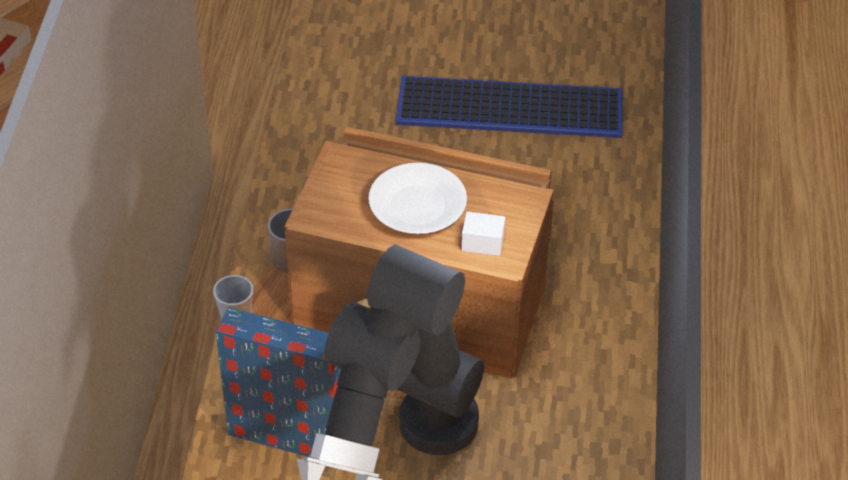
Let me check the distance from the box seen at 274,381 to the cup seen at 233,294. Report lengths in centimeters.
Roughly 34 cm.
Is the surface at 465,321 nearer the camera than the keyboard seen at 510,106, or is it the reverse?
The surface at 465,321.
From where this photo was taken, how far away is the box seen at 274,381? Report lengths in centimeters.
Roughly 280 cm.
